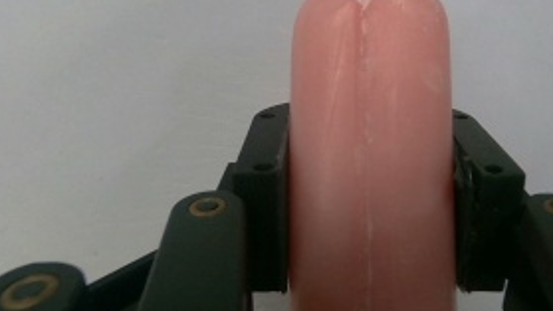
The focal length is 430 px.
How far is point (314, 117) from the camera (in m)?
0.079
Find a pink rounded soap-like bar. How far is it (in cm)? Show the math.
Pixel: (371, 250)
Endpoints: (290, 183), (450, 183)
Apparent size = 450 - 290 = 160 px
Real size ≈ 3.0 cm
Distance = focal length · real size / apparent size = 430 · 3.0 / 160 = 8.1 cm
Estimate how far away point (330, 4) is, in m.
0.078
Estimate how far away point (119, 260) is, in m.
0.122
